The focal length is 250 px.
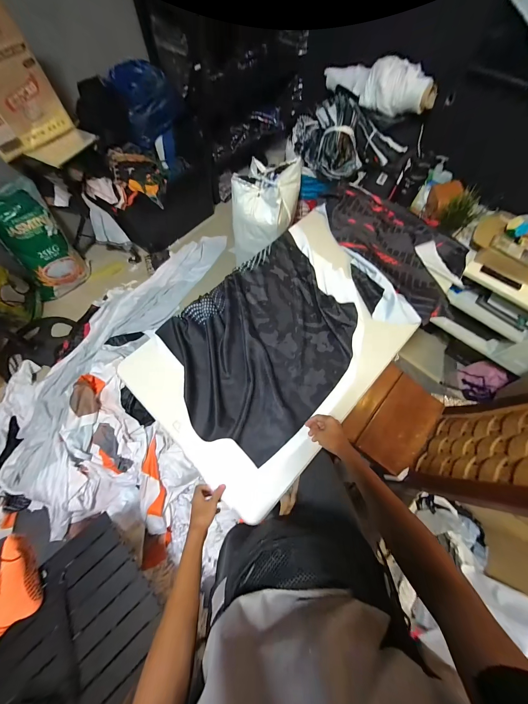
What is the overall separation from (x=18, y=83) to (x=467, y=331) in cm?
232.8

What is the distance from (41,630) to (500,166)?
240.2 cm

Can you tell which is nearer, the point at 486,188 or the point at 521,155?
the point at 521,155

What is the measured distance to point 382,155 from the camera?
3.627ft

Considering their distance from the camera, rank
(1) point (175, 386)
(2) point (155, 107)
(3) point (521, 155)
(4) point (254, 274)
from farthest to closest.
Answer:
(2) point (155, 107), (3) point (521, 155), (4) point (254, 274), (1) point (175, 386)

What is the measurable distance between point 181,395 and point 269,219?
881 mm

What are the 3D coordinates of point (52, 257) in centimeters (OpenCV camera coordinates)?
(-132.4, -59.1, 157.0)

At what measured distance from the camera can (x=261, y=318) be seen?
33.05 inches

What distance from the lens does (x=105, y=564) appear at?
0.817m

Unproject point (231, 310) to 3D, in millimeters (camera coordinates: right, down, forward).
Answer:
(-108, -135, 822)

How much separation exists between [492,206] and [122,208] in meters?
1.925

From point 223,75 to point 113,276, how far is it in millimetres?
1558

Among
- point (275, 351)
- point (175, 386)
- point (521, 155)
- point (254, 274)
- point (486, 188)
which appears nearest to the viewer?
point (175, 386)

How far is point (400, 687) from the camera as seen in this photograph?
8.22 inches

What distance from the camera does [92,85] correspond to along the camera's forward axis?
4.357 ft

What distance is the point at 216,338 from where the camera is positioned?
31.18 inches

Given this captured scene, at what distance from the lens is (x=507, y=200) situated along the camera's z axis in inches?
42.90

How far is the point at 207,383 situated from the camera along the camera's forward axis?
730mm

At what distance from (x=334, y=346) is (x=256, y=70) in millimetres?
2149

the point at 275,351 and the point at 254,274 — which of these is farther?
the point at 254,274

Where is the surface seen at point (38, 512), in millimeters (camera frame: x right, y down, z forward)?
(-1128, 803, 1256)

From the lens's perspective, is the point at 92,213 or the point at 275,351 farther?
the point at 92,213

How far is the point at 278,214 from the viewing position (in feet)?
3.718
